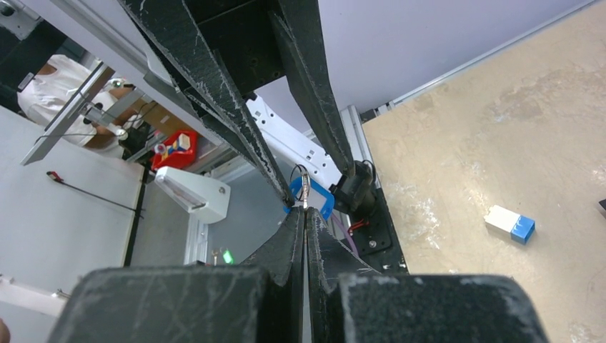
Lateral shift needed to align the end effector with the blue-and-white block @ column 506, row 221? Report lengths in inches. Right 12.0 in
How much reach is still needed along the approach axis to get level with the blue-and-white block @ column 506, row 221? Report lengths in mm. 189 mm
